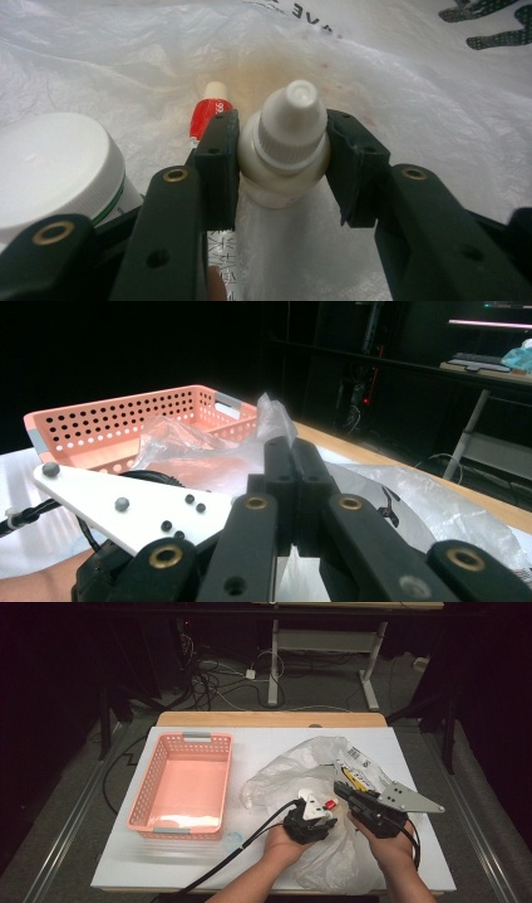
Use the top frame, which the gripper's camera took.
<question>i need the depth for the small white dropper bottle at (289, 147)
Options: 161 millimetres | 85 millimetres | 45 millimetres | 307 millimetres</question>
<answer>85 millimetres</answer>
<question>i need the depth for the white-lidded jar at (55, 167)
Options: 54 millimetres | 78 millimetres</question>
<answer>78 millimetres</answer>
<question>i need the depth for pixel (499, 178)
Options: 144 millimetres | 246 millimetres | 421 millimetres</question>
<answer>144 millimetres</answer>
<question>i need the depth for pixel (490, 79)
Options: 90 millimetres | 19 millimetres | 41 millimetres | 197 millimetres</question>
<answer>197 millimetres</answer>
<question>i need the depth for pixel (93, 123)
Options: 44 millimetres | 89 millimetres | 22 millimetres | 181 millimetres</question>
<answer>89 millimetres</answer>
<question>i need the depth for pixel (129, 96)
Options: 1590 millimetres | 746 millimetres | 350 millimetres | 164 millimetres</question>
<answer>164 millimetres</answer>
